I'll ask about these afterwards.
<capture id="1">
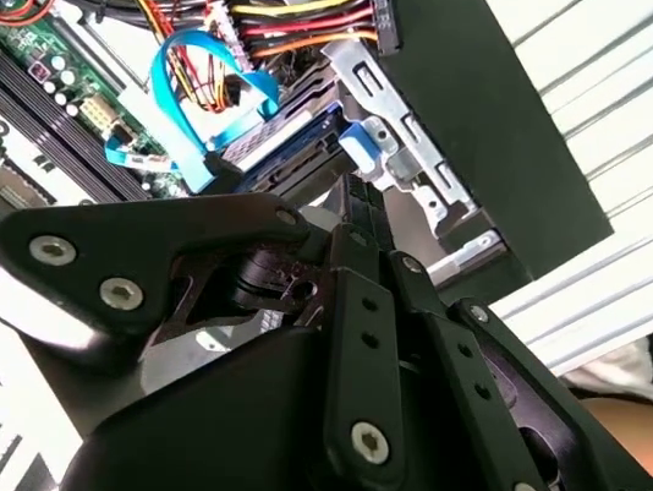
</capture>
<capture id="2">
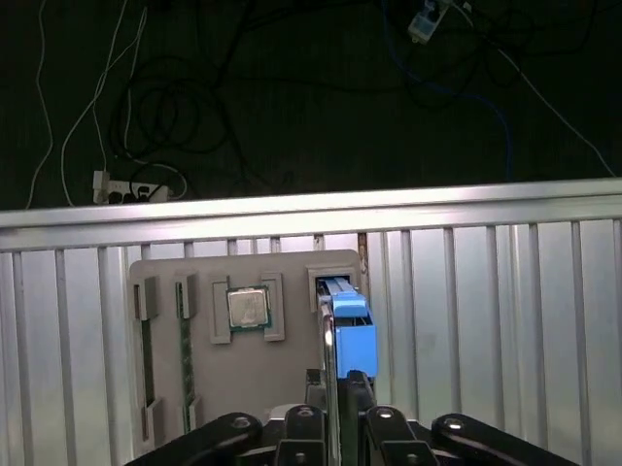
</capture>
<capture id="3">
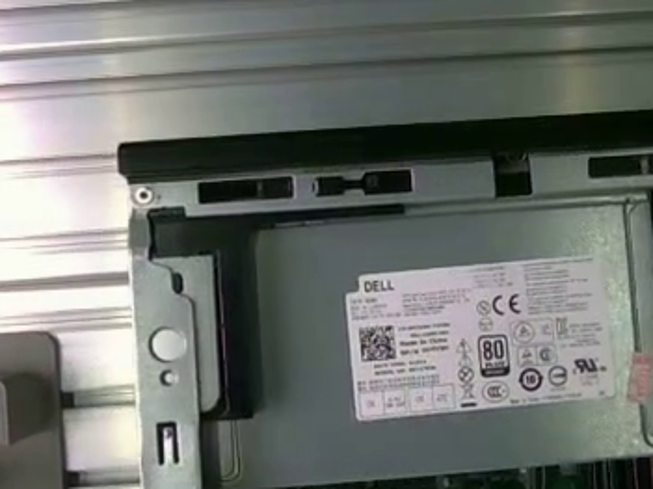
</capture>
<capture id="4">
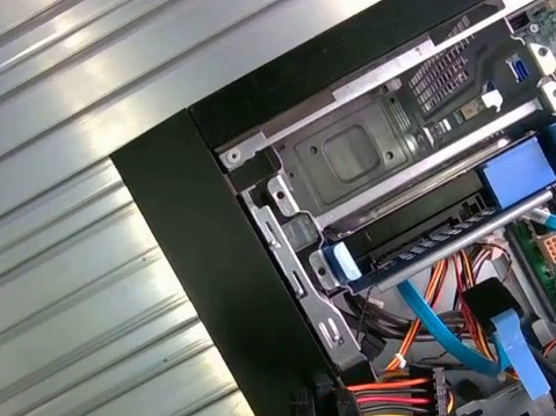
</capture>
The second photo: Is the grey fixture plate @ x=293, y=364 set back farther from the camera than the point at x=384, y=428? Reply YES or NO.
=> YES
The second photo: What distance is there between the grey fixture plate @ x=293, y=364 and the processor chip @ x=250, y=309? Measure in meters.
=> The Euclidean distance from the grey fixture plate @ x=293, y=364 to the processor chip @ x=250, y=309 measures 0.064 meters.
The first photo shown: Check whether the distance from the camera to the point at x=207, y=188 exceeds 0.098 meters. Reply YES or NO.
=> YES
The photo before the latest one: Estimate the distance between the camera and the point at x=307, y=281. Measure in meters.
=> The point at x=307, y=281 lies at roughly 0.216 meters from the camera.
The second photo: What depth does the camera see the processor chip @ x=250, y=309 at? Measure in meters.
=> The processor chip @ x=250, y=309 sits 0.331 meters from the camera.
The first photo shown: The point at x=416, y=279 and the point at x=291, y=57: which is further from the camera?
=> Between the point at x=416, y=279 and the point at x=291, y=57, the more distant from the lens is the point at x=291, y=57.
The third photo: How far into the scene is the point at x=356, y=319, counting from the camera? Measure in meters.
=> The point at x=356, y=319 lies at roughly 0.216 meters from the camera.
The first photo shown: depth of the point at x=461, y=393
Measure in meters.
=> Relative to the camera, the point at x=461, y=393 sits at a depth of 0.083 meters.
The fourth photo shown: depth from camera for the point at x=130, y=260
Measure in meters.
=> The distance from the camera to the point at x=130, y=260 is 0.357 meters.
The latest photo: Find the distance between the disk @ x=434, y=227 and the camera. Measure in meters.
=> The z-distance from the camera to the disk @ x=434, y=227 is 0.193 meters.
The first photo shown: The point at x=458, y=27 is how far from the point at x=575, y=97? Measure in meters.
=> The straight-line distance between the point at x=575, y=97 and the point at x=458, y=27 is 0.230 meters.
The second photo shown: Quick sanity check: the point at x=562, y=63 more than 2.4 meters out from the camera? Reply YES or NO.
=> NO
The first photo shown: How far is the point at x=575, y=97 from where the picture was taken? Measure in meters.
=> From where the picture was taken, the point at x=575, y=97 is about 0.333 meters away.
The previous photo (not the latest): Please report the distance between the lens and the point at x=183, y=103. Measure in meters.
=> The distance between the lens and the point at x=183, y=103 is 0.379 meters.
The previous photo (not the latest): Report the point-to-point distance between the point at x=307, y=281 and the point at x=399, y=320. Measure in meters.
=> The direct distance between the point at x=307, y=281 and the point at x=399, y=320 works out to 0.029 meters.
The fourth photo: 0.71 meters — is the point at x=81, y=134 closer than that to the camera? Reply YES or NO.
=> YES
